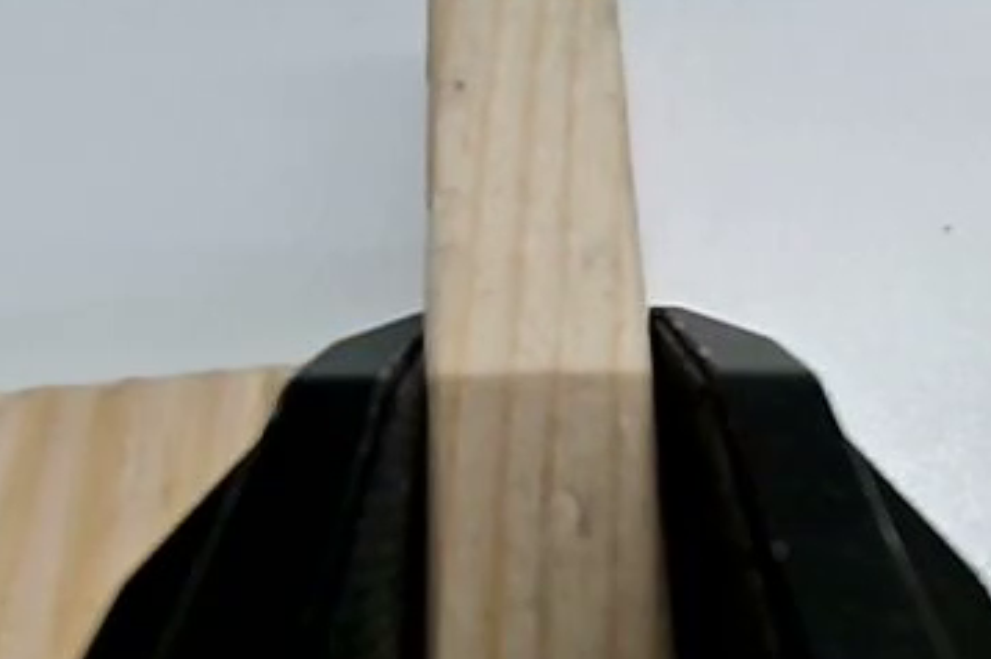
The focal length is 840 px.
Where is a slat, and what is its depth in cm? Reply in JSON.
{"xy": [519, 37], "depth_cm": 9.3}
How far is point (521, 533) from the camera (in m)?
0.072
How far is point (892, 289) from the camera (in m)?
0.105
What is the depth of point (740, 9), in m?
0.124
